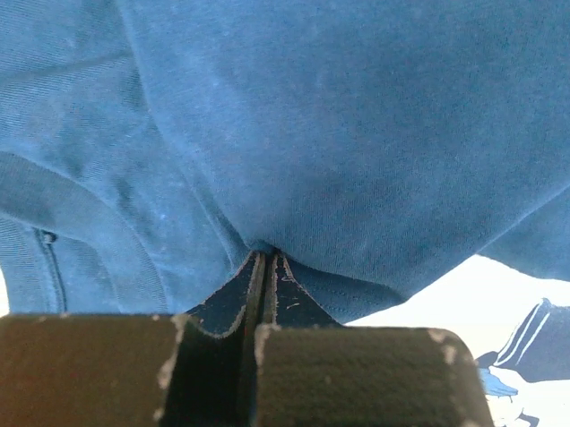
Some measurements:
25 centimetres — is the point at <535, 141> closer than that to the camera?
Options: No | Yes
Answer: Yes
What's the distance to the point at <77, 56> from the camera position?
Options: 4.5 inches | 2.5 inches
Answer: 4.5 inches
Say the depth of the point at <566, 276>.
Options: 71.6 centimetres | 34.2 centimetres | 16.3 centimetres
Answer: 16.3 centimetres
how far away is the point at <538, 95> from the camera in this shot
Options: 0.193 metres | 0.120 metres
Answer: 0.120 metres
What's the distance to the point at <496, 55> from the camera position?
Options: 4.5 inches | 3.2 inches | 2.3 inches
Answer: 4.5 inches
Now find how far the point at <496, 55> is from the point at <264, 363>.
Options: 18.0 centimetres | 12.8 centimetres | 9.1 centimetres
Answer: 12.8 centimetres
